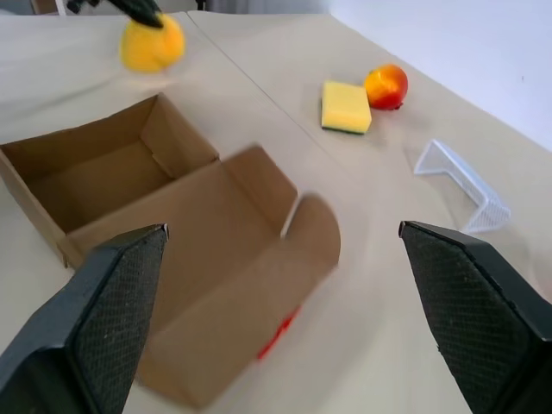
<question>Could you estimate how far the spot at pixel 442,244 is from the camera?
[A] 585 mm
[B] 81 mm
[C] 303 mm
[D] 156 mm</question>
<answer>[B]</answer>
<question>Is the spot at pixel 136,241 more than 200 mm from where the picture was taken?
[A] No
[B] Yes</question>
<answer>[A]</answer>
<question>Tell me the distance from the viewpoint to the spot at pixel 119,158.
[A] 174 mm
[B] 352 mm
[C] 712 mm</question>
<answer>[B]</answer>
